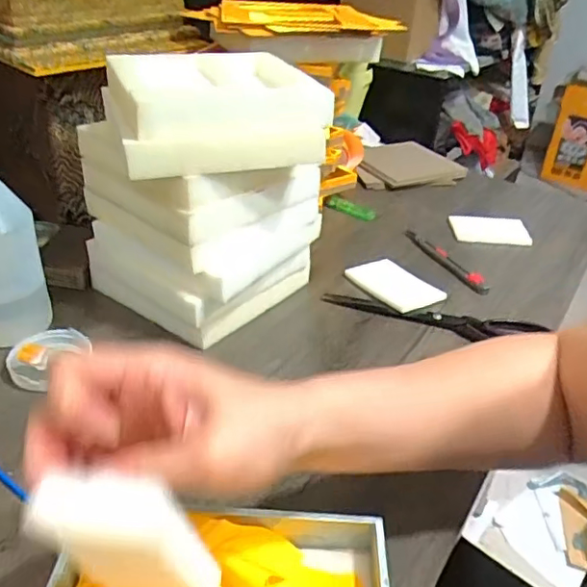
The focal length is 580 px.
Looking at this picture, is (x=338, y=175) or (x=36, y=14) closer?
(x=36, y=14)

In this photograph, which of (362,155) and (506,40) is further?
(506,40)

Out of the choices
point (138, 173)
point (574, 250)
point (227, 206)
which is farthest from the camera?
point (574, 250)

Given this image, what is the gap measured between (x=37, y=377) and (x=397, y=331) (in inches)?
13.88

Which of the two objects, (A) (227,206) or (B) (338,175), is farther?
(B) (338,175)

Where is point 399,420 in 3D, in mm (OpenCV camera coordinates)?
(61, 73, 335)

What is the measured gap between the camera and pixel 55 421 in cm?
24.4

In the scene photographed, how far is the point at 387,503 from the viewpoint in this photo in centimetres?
43.8

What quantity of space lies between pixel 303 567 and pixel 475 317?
1.200 ft

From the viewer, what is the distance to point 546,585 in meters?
1.20

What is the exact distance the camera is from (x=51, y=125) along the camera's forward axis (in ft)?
2.21

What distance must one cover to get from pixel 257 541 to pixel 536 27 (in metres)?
1.77

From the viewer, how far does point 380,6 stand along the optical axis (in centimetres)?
146.8

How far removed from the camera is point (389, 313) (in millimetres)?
636

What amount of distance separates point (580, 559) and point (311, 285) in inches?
37.62

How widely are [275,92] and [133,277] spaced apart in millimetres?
235

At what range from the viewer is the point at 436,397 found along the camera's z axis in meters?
0.35

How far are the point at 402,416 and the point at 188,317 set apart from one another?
27.5cm

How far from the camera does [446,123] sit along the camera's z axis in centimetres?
158.6

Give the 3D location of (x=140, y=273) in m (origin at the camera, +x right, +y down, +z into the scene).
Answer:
(-0.153, -0.020, 0.579)

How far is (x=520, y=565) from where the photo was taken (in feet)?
3.97

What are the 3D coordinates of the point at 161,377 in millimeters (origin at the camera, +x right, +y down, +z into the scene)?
(-60, 38, 264)

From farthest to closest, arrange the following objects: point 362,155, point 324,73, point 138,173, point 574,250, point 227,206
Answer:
point 362,155 → point 574,250 → point 324,73 → point 227,206 → point 138,173
